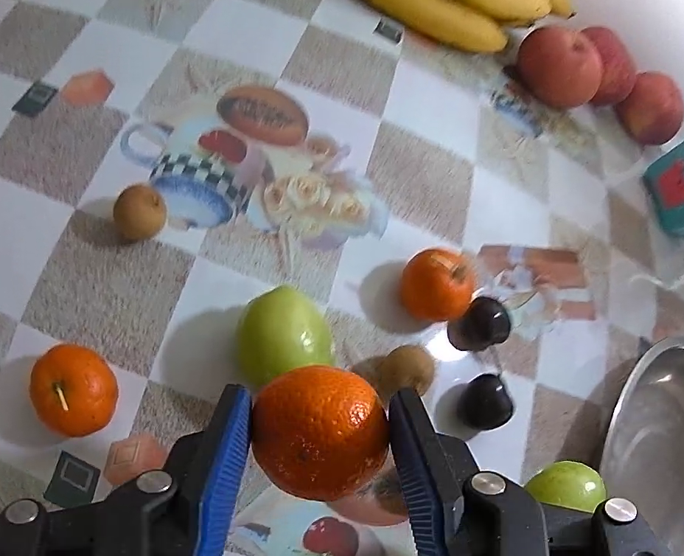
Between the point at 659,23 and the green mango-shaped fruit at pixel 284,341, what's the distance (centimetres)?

Just about 49.1 cm.

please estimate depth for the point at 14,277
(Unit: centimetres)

16.6 cm, roughly.

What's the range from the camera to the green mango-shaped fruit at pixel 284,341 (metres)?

The green mango-shaped fruit at pixel 284,341 sits about 0.165 m away.

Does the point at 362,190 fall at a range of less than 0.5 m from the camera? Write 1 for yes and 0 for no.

1

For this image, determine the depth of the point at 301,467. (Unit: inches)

The camera is 4.2 in from the point at 301,467.

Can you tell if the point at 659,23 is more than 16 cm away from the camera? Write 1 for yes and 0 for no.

1

